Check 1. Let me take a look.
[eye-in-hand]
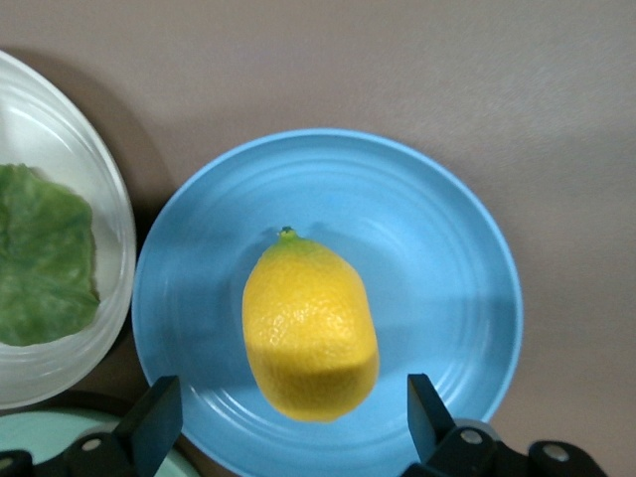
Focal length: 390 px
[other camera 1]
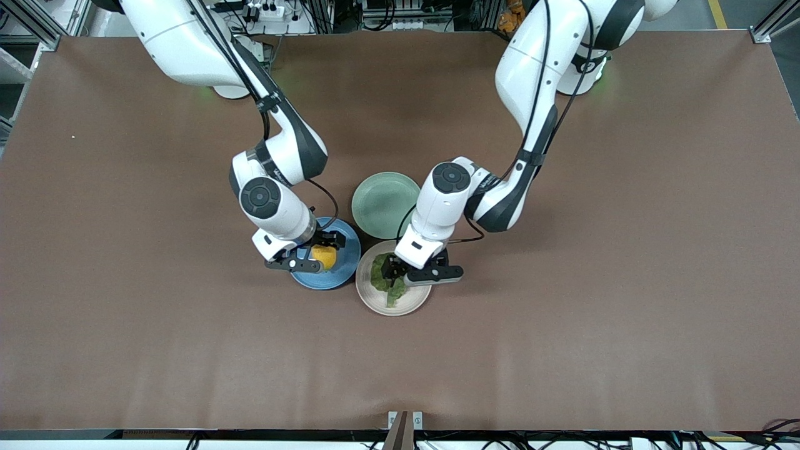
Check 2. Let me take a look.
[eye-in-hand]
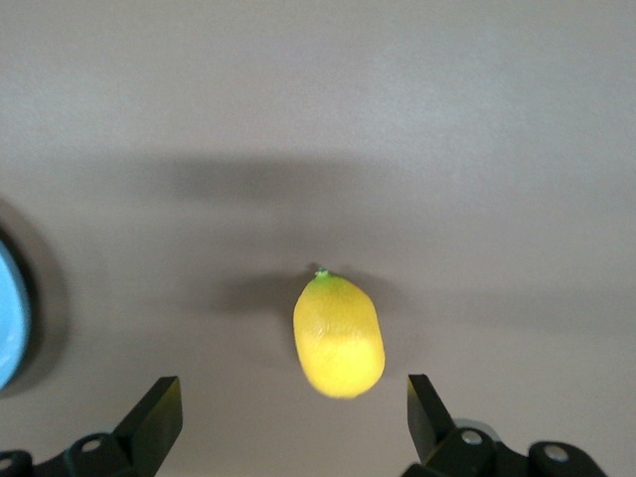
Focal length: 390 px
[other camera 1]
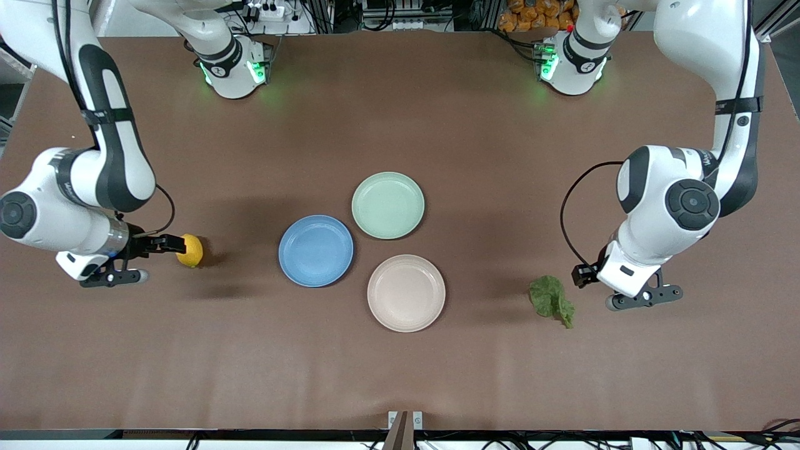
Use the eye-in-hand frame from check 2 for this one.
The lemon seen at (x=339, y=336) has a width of 6cm.
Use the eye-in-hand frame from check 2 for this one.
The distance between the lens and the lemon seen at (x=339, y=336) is 24cm.
